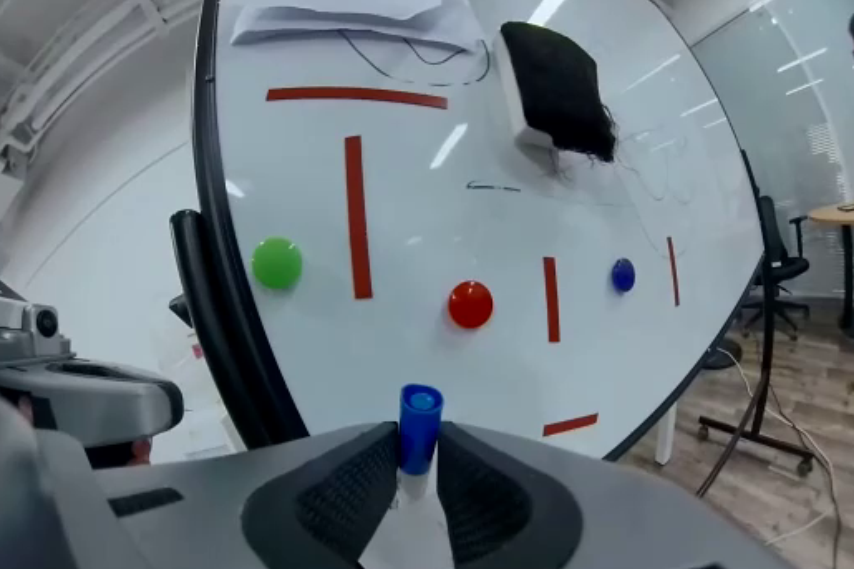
Work out which of the blue-capped marker and the red magnet is closer to the camera.
Answer:
The blue-capped marker.
i wonder if the red magnet is wider than 6.4 cm
Answer:
No.
From where this photo was taken, how far away is the whiteboard?
Answer:
19.6 cm.
